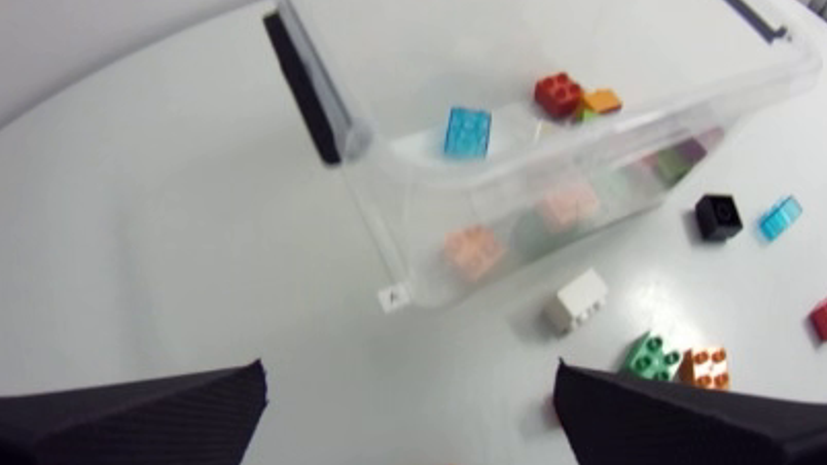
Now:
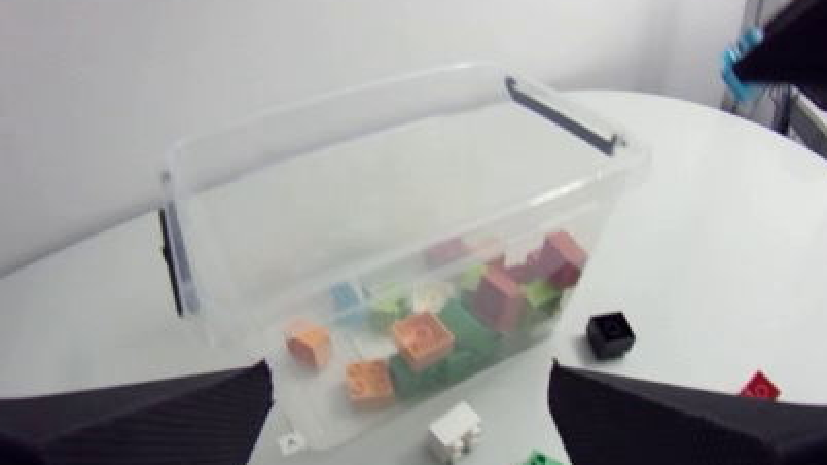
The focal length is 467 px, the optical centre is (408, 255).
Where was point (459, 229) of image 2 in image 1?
[687, 100]
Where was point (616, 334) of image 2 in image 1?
[726, 219]
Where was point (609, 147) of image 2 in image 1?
[772, 37]
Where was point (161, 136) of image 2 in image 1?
out of view
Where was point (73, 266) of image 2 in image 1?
[111, 88]
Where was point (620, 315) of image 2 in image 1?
[730, 199]
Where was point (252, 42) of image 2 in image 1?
out of view
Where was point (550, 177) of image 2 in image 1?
[695, 42]
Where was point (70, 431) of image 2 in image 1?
on the gripper
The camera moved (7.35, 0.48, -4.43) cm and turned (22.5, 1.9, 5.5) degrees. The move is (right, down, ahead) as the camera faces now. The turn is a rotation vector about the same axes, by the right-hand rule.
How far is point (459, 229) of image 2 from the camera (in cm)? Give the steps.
Same point in image 1: (687, 100)
Lens distortion: too large to triangulate
Depth by eye ≈ 20.6 cm
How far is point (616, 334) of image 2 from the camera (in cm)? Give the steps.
Same point in image 1: (726, 219)
Lens distortion: too large to triangulate
Depth by eye ≈ 35.0 cm
